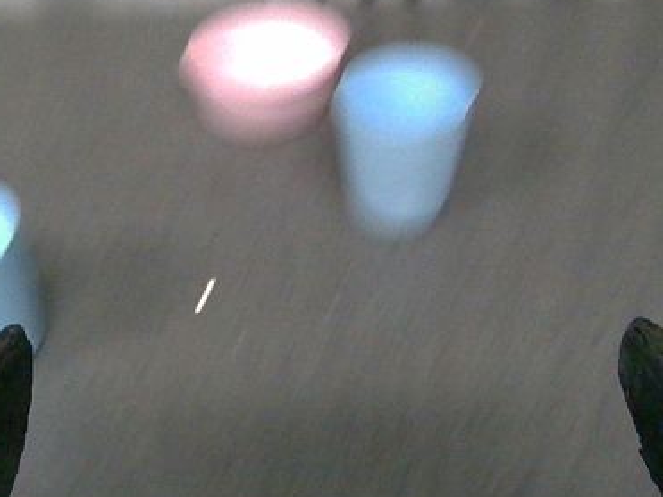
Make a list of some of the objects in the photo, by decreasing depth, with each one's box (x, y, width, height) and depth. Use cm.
- pink bowl: [179, 0, 171, 143], 58.4 cm
- blue plastic cup: [332, 43, 151, 195], 43.5 cm

